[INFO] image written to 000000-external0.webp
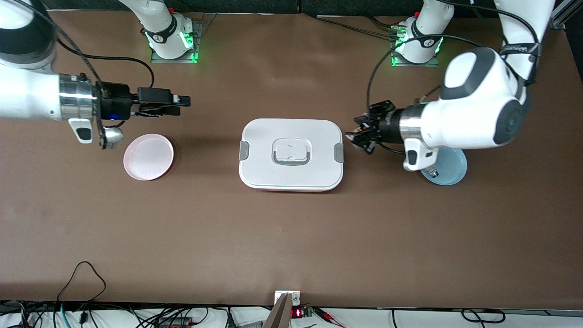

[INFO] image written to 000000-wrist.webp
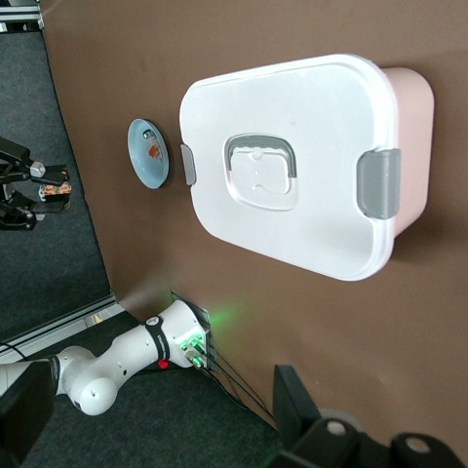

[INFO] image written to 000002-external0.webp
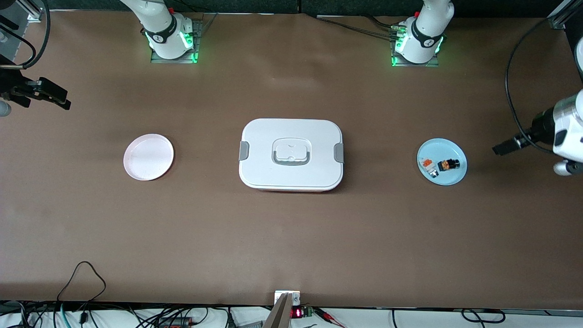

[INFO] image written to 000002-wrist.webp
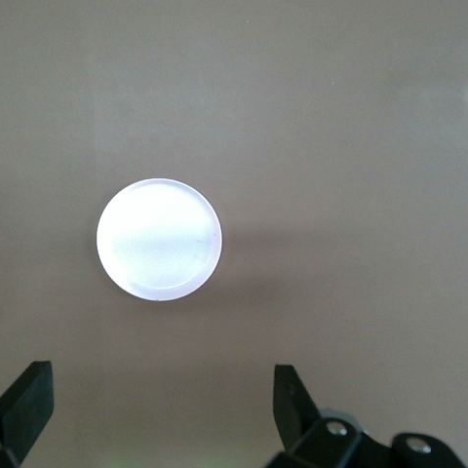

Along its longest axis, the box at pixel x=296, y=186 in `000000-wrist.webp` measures 33 cm.
